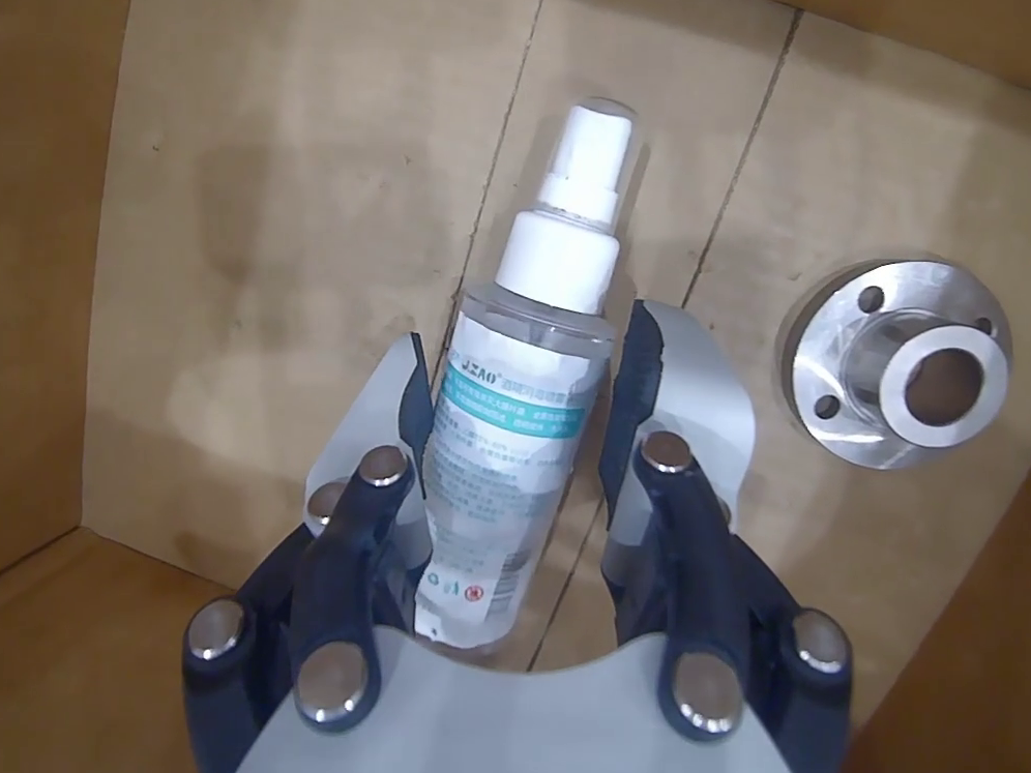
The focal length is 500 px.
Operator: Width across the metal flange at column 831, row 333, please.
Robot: approximately 6.0 cm
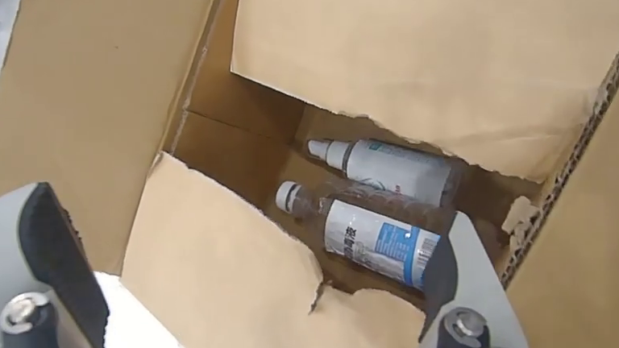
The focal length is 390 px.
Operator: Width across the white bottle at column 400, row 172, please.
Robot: approximately 3.8 cm
